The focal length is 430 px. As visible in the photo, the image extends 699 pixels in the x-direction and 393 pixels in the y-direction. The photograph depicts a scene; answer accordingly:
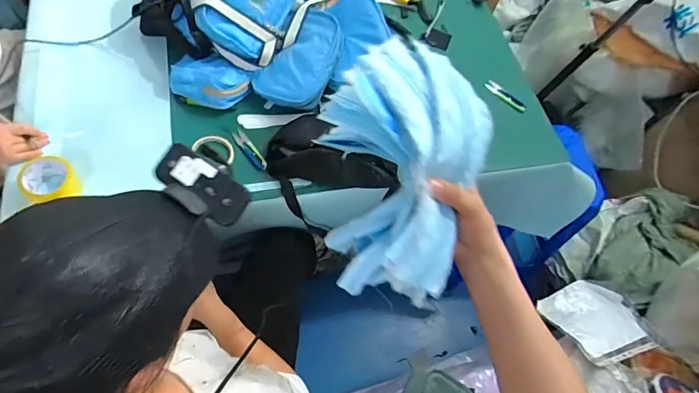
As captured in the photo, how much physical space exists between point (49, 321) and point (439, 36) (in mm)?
1063

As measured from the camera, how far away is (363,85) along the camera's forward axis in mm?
457

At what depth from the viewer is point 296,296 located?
3.248ft

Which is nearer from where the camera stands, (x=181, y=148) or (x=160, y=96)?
(x=181, y=148)

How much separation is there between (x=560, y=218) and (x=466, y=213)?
875 mm

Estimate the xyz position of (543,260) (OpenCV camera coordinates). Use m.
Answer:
(0.629, 0.213, 1.473)

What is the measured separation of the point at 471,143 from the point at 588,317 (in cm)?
87.0

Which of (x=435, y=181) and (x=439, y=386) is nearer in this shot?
(x=435, y=181)

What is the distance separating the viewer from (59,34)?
1001 millimetres

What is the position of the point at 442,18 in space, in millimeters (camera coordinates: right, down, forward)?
(228, -444, 1136)

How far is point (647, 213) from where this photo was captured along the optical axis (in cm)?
128.8

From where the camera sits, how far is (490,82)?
106.3 centimetres

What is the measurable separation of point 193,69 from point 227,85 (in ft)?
0.290

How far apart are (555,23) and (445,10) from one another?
68.6cm

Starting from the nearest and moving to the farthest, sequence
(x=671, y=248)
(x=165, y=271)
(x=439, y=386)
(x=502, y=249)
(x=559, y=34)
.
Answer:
(x=165, y=271)
(x=502, y=249)
(x=439, y=386)
(x=671, y=248)
(x=559, y=34)

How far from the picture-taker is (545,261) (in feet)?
4.800

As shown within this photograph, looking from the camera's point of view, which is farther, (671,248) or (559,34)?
(559,34)

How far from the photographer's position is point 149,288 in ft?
1.083

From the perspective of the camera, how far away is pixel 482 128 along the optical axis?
48.7 cm

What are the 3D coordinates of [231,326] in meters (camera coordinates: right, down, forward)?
(-0.209, 0.230, 0.733)

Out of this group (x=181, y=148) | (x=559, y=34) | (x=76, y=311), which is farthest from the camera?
(x=559, y=34)

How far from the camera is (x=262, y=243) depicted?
0.992m

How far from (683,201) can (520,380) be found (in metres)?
1.054
